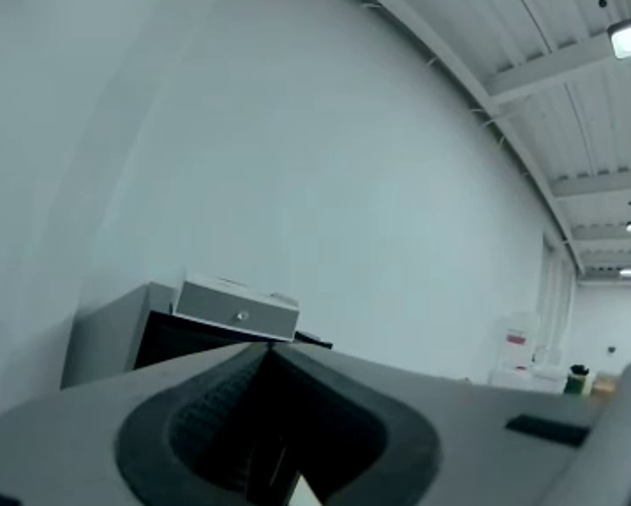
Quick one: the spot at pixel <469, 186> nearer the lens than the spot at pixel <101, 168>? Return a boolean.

False

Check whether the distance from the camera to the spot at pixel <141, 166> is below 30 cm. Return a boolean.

False

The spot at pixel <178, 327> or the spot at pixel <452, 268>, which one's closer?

the spot at pixel <178, 327>

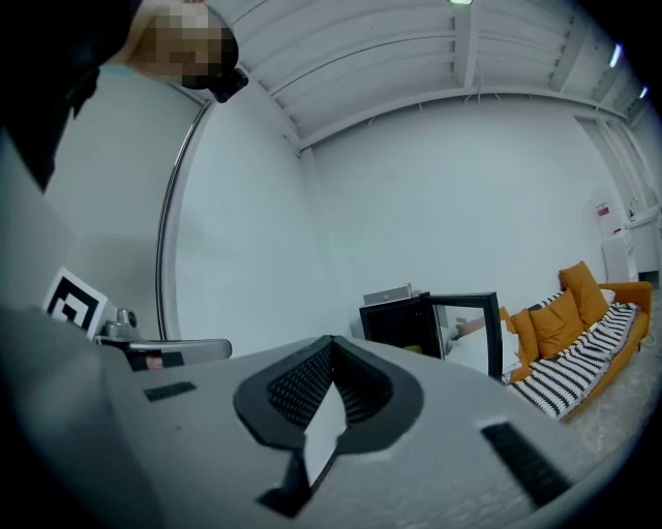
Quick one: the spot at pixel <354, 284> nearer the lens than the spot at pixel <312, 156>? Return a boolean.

True

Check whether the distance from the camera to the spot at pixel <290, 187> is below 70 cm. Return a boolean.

False

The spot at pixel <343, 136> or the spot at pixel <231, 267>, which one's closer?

the spot at pixel <231, 267>

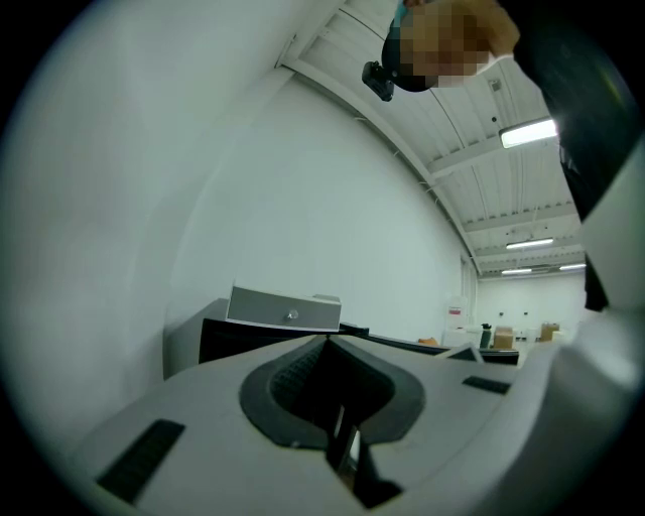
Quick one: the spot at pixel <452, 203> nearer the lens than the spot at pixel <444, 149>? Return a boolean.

False

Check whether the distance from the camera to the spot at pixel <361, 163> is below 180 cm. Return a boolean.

True

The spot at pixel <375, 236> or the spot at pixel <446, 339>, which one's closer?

the spot at pixel <375, 236>

